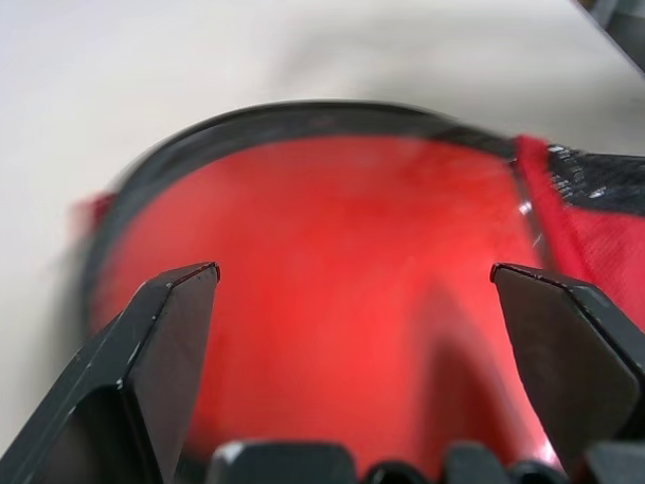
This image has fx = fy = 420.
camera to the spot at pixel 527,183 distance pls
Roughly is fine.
172 mm

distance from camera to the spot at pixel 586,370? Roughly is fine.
68 mm

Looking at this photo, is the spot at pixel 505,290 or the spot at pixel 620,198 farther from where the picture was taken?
the spot at pixel 620,198

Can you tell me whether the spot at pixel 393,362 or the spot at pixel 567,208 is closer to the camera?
the spot at pixel 393,362

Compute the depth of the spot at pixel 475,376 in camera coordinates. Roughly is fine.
112 mm

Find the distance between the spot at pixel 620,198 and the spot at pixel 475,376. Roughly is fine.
107 mm

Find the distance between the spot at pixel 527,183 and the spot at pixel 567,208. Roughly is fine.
18 mm

